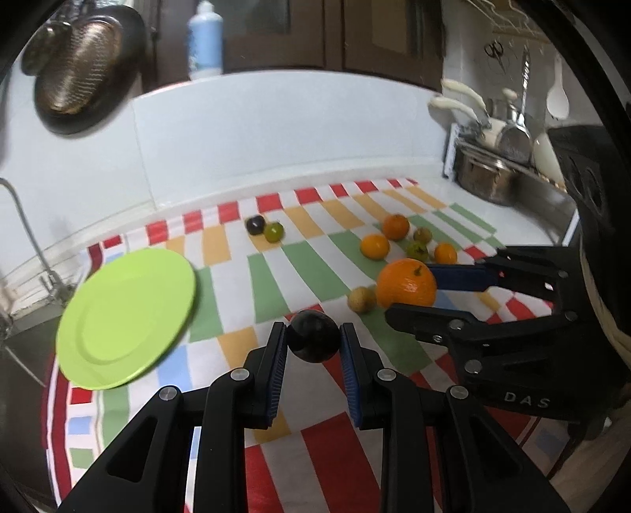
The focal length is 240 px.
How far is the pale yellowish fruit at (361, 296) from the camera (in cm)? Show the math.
True span ≈ 2.7 cm
Edges: (360, 286), (363, 313)
Apparent span = √((363 - 360)² + (313 - 286)²) = 27 px
Depth = focal length × true span / apparent span = 240 × 2.7 / 27 = 24.0 cm
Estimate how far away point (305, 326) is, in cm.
11.2
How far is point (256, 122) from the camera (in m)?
0.353
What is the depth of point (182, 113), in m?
0.286
